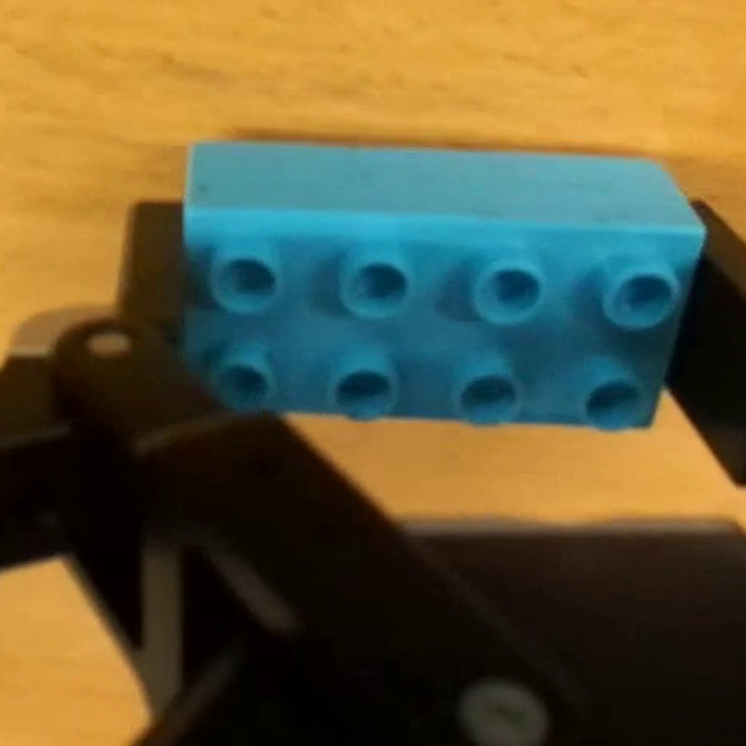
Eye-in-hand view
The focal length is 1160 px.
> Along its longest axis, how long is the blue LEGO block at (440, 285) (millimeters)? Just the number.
64
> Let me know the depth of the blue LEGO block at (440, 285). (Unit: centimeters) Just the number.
14.7
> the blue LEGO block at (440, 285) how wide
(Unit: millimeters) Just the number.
37
